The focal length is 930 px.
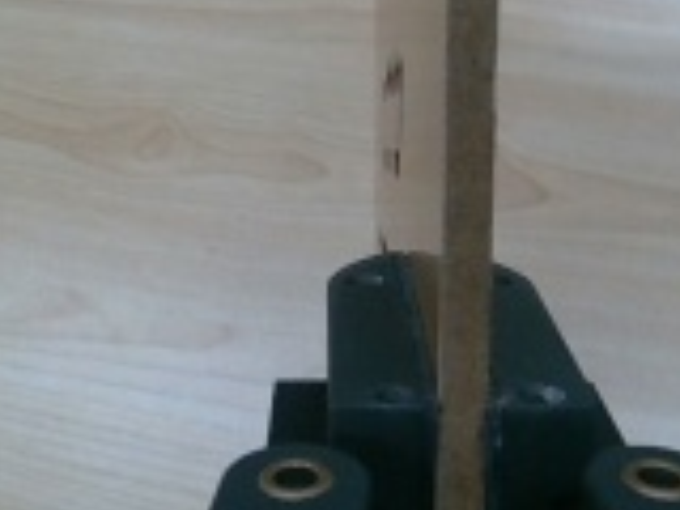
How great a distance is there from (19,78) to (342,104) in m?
0.116

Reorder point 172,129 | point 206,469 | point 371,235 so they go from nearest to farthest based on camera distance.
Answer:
point 206,469 → point 371,235 → point 172,129

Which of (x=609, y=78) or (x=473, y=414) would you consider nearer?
(x=473, y=414)

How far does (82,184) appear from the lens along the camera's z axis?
0.299 metres

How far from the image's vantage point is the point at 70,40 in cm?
32.9

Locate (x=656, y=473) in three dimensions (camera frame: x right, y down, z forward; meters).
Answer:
(0.026, 0.018, 0.076)

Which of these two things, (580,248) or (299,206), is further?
(299,206)

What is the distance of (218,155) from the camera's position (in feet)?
0.973

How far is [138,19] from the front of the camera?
0.329 m

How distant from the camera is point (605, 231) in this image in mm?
264

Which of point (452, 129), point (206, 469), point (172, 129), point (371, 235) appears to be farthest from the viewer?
point (172, 129)

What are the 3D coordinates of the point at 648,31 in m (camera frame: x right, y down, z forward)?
(0.097, -0.070, 0.292)

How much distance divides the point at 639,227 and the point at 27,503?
0.617 feet

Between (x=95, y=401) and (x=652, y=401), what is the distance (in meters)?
0.153

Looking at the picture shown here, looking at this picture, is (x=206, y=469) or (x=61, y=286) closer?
(x=206, y=469)

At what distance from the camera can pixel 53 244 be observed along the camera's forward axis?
29.1cm

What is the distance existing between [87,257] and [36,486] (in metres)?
0.071

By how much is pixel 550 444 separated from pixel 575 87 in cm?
22.5

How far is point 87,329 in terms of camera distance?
275 mm

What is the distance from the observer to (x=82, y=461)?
25.7 cm

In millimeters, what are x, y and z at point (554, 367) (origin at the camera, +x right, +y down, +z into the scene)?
(20, 11, 87)

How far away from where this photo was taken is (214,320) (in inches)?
10.62

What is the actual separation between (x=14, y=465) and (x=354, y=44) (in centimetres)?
16.8
